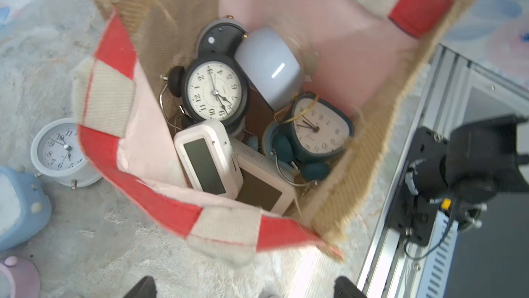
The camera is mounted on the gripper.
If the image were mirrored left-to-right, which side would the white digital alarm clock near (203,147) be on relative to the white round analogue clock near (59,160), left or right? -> left
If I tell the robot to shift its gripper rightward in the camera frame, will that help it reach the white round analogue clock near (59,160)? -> no
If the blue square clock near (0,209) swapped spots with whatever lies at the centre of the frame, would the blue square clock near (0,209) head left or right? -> right
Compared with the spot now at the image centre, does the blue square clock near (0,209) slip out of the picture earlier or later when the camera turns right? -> earlier
